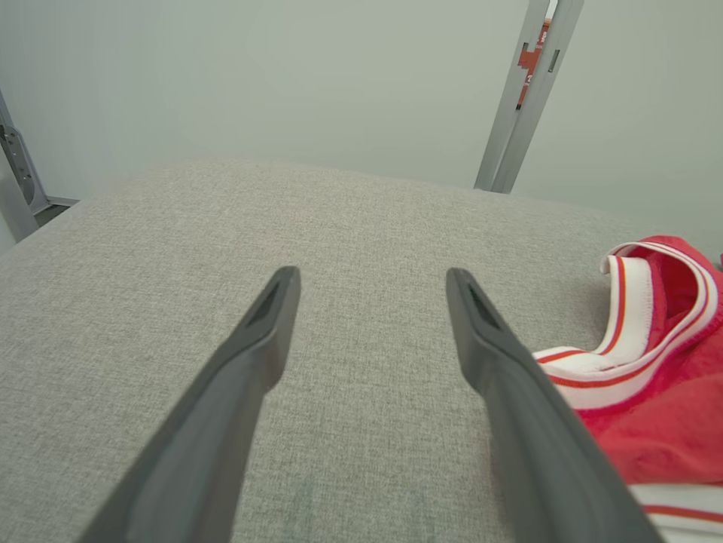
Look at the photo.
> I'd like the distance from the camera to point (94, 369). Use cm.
19.1 cm
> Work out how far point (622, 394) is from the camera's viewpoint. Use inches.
7.2 in
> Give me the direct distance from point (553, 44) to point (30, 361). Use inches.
29.1 in
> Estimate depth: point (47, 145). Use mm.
744 mm
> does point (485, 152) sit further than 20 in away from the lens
Yes
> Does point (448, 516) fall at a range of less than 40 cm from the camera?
Yes
